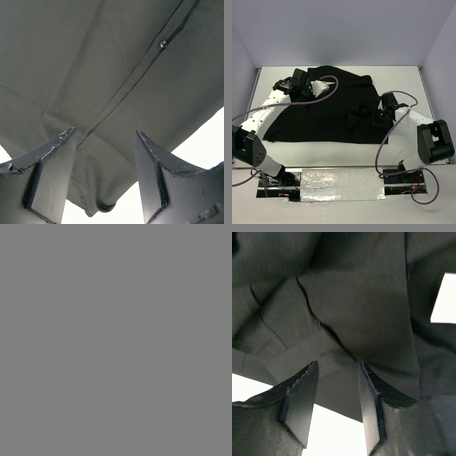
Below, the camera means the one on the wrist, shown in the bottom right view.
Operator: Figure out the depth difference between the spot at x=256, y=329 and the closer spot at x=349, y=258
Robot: 7.9 cm.
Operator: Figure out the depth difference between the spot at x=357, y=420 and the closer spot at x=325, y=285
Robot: 8.0 cm.
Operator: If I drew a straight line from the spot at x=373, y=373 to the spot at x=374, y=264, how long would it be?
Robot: 6.7 cm.
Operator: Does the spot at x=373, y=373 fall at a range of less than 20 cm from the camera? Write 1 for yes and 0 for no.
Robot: 1
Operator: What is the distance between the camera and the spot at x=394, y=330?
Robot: 13.1 cm.
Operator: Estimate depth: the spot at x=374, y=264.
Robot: 10.9 cm.
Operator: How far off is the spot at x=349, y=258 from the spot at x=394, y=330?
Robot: 5.8 cm.
